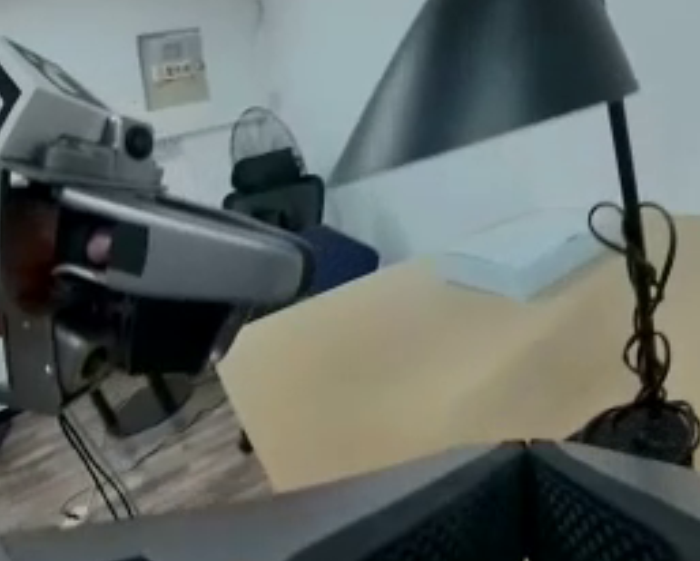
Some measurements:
- Measure how much further back pixel (371, 401) is relative to pixel (551, 107).
- 38.9 cm
- depth check: pixel (532, 311) beyond pixel (638, 129)? Return a boolean.
- false
- what's the gap in depth from pixel (388, 34) to pixel (284, 31)
- 99.0 cm
